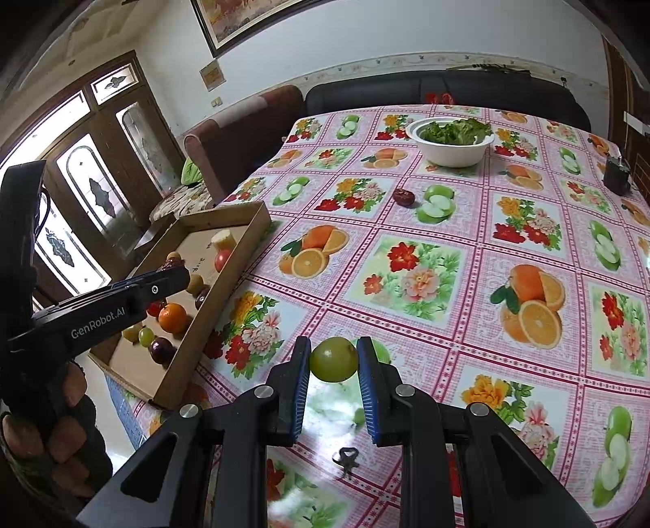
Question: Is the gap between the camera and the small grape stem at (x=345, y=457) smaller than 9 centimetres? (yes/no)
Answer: No.

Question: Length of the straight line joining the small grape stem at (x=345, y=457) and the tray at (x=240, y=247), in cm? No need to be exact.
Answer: 25 centimetres.

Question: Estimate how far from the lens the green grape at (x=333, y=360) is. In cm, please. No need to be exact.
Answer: 10 centimetres.

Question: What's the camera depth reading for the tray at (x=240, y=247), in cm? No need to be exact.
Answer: 29 centimetres.

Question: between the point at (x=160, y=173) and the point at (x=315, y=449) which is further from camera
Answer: The point at (x=160, y=173).

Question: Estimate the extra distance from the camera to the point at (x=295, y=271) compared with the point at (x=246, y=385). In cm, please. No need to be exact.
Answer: 8 centimetres.

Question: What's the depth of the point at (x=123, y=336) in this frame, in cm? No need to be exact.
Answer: 25 centimetres.

